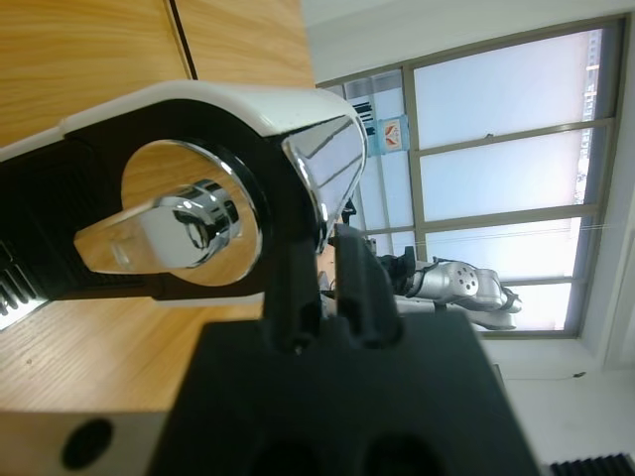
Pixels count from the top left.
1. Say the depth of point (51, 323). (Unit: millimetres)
The depth is 211 millimetres.
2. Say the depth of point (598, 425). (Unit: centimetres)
It's roughly 197.3 centimetres from the lens.
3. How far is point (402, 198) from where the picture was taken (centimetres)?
That's 239.4 centimetres.
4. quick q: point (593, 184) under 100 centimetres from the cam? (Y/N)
N
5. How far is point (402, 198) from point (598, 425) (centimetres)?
Somewhere around 212.1 centimetres.
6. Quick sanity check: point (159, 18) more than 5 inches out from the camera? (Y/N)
Y
